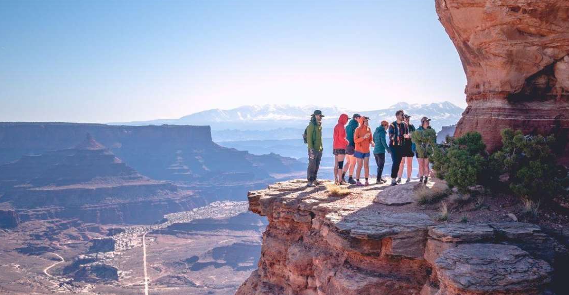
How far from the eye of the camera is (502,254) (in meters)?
7.43

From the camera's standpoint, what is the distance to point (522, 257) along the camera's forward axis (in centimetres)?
742

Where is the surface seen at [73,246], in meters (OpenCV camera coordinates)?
(-32.77, 15.40, 65.95)

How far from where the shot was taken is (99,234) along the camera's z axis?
243 feet

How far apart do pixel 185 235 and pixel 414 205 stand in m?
66.3

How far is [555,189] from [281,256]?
7334 mm

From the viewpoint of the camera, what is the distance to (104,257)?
58.7m

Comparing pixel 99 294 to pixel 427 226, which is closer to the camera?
pixel 427 226

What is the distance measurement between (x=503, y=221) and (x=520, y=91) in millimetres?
4987

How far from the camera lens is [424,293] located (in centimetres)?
838

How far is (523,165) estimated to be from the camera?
9847 mm

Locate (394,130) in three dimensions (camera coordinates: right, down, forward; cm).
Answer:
(337, -51, 1296)

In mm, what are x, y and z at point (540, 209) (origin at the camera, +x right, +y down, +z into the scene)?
(5616, 1371, 9262)

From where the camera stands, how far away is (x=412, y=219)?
31.1 ft

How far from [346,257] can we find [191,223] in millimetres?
71644

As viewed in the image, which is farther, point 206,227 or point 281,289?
point 206,227

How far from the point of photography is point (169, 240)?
6902cm

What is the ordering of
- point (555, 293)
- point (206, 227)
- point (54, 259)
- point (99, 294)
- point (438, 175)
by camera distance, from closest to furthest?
1. point (555, 293)
2. point (438, 175)
3. point (99, 294)
4. point (54, 259)
5. point (206, 227)

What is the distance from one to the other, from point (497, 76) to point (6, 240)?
250 feet

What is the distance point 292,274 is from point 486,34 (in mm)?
8585

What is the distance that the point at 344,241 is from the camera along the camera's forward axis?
9.43 meters

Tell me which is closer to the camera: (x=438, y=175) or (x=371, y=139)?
(x=438, y=175)

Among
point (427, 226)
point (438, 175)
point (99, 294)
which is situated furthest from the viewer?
point (99, 294)
